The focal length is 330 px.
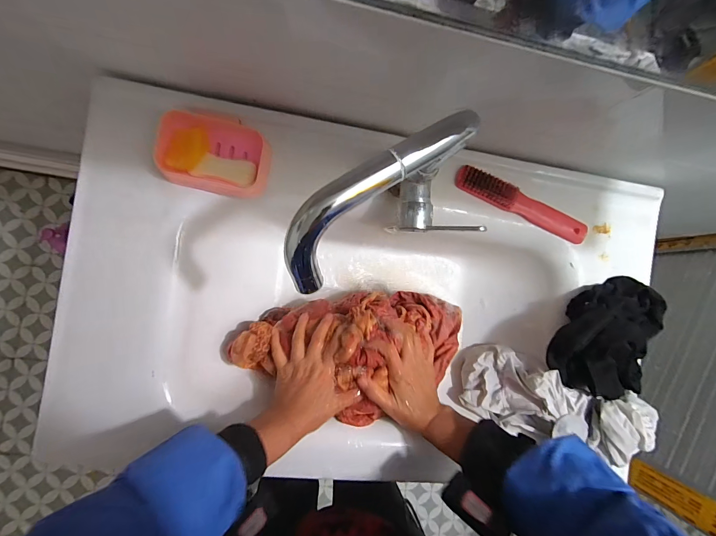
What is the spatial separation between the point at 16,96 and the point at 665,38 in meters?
2.247

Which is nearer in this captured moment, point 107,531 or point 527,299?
point 107,531

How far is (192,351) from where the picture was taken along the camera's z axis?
0.443 meters

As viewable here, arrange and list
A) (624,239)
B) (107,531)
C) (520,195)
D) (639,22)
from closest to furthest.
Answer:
(107,531) → (520,195) → (624,239) → (639,22)

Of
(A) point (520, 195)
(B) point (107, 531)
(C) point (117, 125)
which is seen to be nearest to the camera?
(B) point (107, 531)

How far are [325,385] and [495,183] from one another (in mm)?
357

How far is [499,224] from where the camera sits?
1.617 ft

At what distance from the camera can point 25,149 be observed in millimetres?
1029

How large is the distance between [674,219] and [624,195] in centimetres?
23.8

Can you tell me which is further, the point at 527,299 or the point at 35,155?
the point at 35,155

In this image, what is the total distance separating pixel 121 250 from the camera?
404 mm

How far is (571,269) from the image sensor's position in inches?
19.52

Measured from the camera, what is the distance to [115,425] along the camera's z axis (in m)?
0.400

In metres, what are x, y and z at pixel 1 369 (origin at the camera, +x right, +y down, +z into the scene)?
(-1.088, 0.310, 0.998)

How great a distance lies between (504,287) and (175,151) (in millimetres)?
525

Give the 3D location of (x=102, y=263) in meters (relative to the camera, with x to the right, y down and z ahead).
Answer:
(-0.311, -0.005, 0.398)

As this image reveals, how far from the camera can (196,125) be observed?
39.1 cm

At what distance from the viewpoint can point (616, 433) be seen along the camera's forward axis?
429 millimetres

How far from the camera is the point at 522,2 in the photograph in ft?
1.365

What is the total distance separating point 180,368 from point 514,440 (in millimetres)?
422

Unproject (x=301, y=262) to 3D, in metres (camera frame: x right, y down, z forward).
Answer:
(-0.041, -0.004, 0.237)

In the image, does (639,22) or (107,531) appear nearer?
(107,531)

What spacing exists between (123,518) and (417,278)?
1.551 ft
